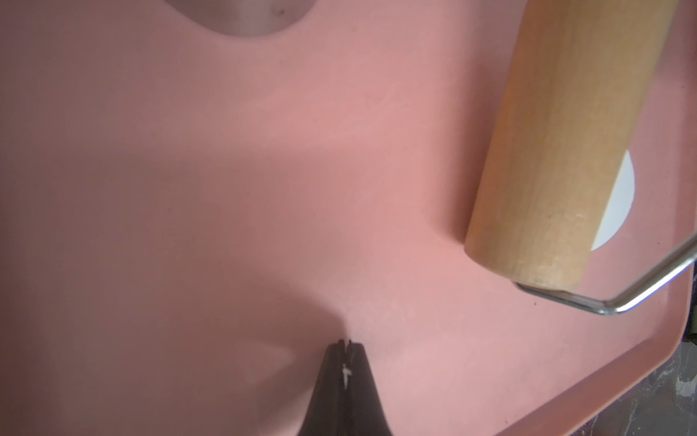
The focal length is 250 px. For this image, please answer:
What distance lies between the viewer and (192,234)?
7.5 cm

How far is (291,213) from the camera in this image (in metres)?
0.085

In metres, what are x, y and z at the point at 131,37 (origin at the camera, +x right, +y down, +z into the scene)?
(-0.057, -0.044, 0.064)

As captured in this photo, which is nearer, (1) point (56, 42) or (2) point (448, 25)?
(1) point (56, 42)

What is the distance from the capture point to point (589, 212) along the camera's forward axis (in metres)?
0.087

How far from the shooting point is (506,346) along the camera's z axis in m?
0.137

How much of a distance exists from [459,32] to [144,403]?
0.542 feet

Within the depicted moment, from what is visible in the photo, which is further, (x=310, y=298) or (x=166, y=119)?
(x=310, y=298)

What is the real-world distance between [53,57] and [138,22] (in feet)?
0.069

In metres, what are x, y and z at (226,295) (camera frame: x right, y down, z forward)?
(-0.040, 0.023, 0.080)

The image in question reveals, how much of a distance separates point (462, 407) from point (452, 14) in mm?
170

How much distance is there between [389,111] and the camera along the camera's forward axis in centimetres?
9.4

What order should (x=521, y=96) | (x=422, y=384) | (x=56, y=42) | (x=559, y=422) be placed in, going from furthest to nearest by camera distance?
(x=559, y=422) → (x=422, y=384) → (x=521, y=96) → (x=56, y=42)

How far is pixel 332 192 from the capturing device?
89 millimetres

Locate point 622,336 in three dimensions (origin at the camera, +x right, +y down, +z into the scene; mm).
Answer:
(201, 82, 187)

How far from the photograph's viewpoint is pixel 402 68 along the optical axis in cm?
9.4

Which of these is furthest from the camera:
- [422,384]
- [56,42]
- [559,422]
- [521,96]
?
[559,422]

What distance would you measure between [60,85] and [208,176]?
37 millimetres

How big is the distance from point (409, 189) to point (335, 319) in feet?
0.183

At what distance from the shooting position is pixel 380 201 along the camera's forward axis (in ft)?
0.318

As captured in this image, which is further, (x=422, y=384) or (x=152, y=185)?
(x=422, y=384)

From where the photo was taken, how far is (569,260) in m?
0.090

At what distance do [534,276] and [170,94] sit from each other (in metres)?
0.131
